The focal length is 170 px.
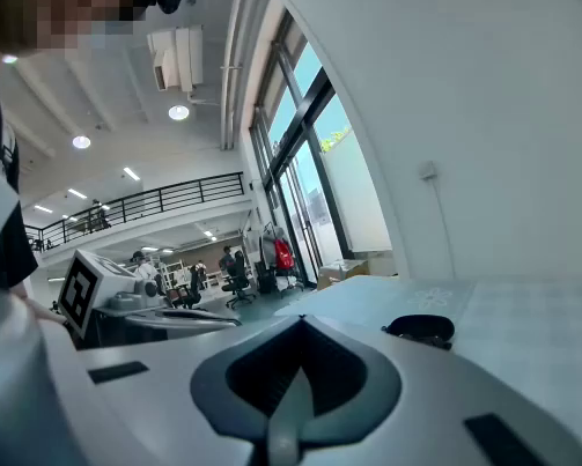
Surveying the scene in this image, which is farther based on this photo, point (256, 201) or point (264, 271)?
point (256, 201)

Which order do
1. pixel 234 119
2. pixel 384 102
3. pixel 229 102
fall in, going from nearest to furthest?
pixel 384 102 < pixel 229 102 < pixel 234 119

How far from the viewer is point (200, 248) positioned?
5189mm

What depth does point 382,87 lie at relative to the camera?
0.794 metres

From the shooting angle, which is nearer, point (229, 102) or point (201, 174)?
point (229, 102)

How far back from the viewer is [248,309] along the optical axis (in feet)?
10.661

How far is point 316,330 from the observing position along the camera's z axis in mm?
89

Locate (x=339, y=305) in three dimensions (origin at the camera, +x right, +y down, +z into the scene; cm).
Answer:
(21.5, 33.0, 73.2)

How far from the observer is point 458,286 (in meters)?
0.467

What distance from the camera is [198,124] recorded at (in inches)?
187.16

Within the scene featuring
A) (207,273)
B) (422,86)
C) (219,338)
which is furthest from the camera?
(207,273)

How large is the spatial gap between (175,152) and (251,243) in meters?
3.682

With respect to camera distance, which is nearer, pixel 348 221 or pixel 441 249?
pixel 441 249

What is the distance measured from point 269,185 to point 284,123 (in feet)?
5.263

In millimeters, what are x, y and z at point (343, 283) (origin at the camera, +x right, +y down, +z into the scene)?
(317, 315, 1020)

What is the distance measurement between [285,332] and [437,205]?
1.030 meters

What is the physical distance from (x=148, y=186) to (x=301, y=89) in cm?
489.8

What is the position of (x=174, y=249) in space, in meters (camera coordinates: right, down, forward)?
(-3.734, 0.522, 5.068)

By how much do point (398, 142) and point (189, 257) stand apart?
5825 mm

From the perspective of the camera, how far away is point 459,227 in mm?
644

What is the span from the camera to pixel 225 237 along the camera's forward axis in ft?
17.853

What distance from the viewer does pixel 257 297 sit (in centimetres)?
384.2

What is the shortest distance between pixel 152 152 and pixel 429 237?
259.60 inches
